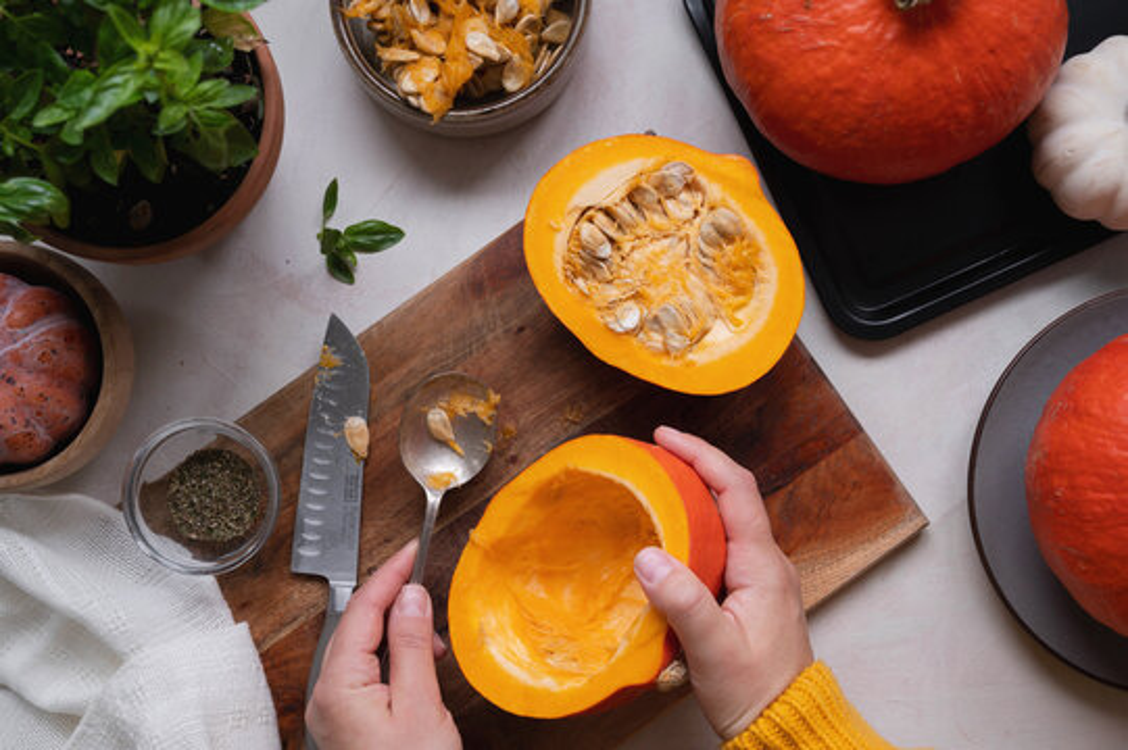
the metal spoon seen at (440, 453) aperture needed	4.5 centimeters
the pumpkin half with seeds seen at (666, 261) est. width	14.1 centimeters
viewer distance to the terracotta plant pot seen at (217, 217)	69.1 centimeters
